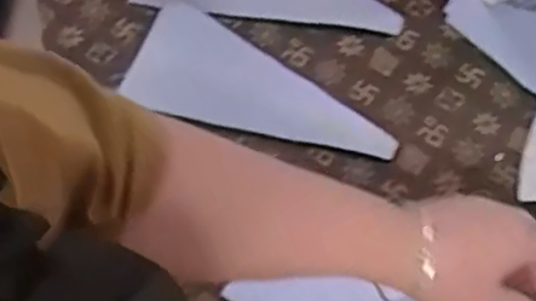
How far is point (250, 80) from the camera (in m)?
0.57
